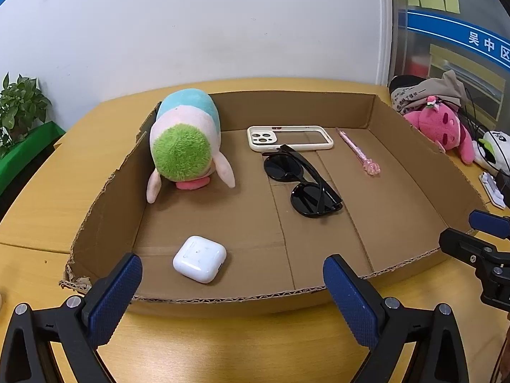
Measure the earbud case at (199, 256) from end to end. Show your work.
Real size ≈ 4.0 cm
Edge pixels: (189, 278), (209, 239)
Size in pixels = √((209 − 189)² + (278 − 239)²) = 44 px
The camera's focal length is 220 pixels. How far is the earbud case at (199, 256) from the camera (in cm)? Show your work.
Distance from the camera = focal length × real size ÷ size in pixels = 220 × 4.0 ÷ 44 = 20.0 cm
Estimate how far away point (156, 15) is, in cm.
60.0
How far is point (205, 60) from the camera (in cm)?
74.7
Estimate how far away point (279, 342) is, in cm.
14.5
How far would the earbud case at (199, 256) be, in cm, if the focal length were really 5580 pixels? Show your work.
Distance from the camera = focal length × real size ÷ size in pixels = 5580 × 4.0 ÷ 44 = 507.3 cm
